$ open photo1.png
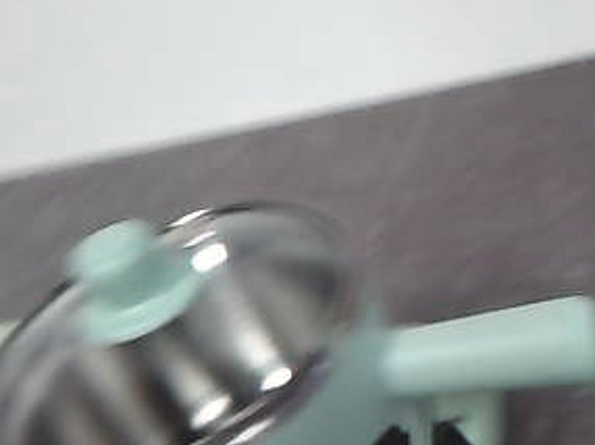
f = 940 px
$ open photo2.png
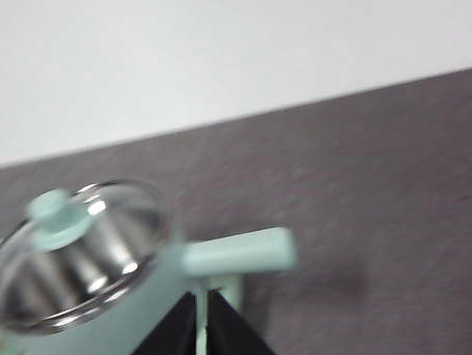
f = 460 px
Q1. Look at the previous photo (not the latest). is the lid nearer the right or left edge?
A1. Left.

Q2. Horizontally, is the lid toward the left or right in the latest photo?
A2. Left.

